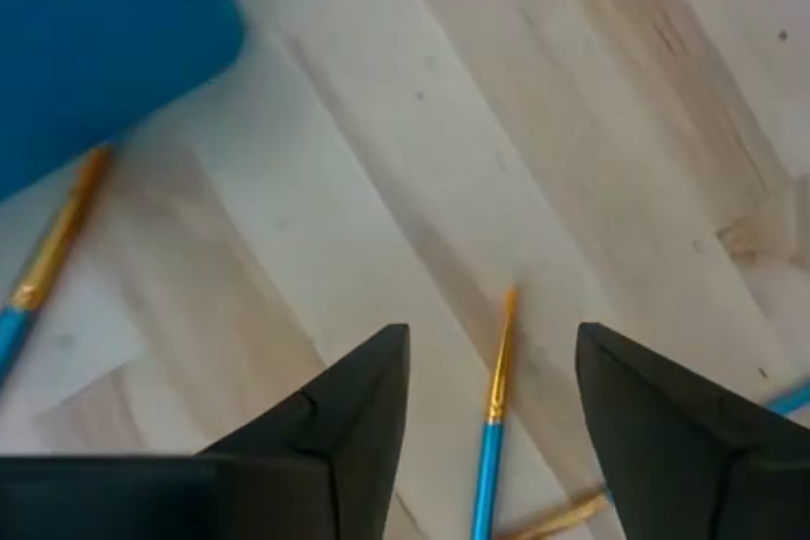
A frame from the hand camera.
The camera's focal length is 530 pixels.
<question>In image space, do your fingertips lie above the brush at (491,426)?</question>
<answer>Yes</answer>
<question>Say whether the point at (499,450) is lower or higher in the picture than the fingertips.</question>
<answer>Lower</answer>
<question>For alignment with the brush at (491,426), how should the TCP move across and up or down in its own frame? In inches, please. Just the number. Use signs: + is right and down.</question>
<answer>(0.2, 2.3)</answer>
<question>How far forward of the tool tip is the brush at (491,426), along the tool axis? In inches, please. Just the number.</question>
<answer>1.9</answer>
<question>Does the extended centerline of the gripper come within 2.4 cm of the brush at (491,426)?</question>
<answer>No</answer>
